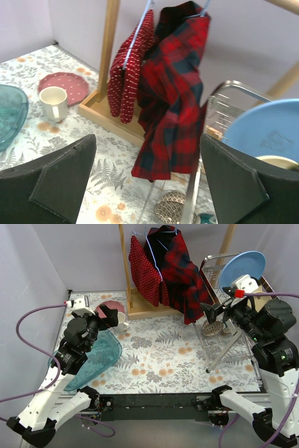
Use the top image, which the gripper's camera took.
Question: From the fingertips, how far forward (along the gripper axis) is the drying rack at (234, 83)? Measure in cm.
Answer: 22.1

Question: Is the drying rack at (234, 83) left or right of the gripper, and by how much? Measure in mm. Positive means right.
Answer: +182

